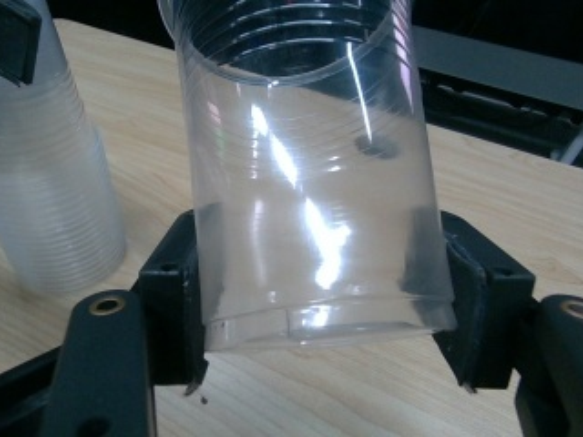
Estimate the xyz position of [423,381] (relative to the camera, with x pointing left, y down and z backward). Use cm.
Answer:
(-7.7, 9.5, -23.3)

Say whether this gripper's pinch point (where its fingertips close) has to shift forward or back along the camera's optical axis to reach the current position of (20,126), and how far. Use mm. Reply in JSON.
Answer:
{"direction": "forward", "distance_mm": 63}

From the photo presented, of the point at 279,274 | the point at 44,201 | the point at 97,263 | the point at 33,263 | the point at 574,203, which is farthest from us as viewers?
the point at 574,203

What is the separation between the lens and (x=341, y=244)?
2.69 inches

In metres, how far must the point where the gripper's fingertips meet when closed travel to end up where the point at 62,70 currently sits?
0.155

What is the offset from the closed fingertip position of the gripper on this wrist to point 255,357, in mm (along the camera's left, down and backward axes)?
(25, 75, -118)

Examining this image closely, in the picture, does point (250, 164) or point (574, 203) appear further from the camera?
point (574, 203)

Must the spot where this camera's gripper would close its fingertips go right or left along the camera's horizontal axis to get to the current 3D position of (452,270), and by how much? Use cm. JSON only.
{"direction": "right", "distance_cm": 2.8}

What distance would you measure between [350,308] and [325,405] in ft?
0.568

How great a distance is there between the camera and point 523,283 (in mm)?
71

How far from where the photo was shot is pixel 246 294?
0.068m

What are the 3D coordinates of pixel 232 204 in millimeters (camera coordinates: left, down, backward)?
(11, -3, -72)

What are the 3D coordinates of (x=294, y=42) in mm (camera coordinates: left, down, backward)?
(0, -32, -71)

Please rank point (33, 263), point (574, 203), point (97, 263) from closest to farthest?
1. point (33, 263)
2. point (97, 263)
3. point (574, 203)

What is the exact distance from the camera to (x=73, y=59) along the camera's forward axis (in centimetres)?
50.4

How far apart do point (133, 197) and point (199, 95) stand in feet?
0.876

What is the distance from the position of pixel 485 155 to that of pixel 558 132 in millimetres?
1709

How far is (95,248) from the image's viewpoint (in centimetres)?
24.1

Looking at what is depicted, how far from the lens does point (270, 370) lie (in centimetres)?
22.6

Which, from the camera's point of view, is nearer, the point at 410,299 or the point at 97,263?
the point at 410,299

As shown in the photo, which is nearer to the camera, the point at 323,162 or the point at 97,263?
the point at 323,162

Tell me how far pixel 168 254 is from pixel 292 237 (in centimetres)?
2.5

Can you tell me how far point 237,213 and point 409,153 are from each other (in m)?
0.034

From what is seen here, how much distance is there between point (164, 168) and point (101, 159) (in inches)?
5.08

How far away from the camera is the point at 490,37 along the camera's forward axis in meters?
1.661

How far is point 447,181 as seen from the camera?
0.389m

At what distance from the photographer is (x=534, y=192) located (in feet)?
1.287
